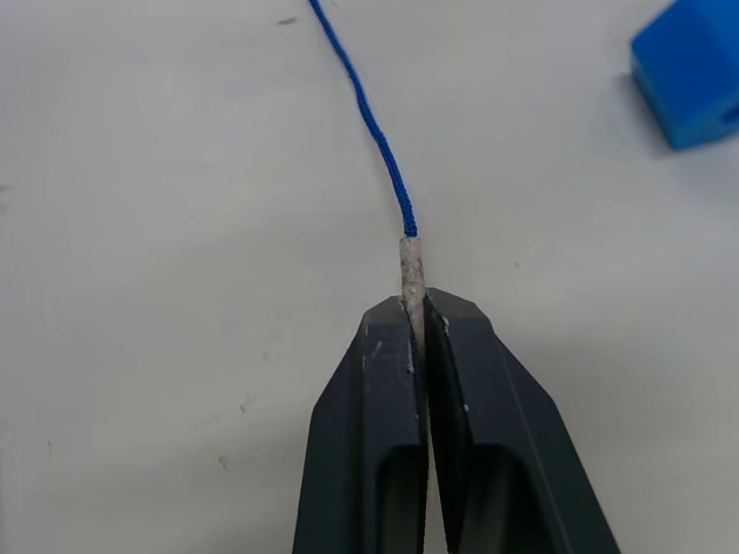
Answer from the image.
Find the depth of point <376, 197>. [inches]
Around 4.7 in
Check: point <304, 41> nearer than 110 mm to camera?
No
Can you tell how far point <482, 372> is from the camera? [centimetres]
Around 6.7 cm
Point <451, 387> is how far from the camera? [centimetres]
Around 6.7 cm
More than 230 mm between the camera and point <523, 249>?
No
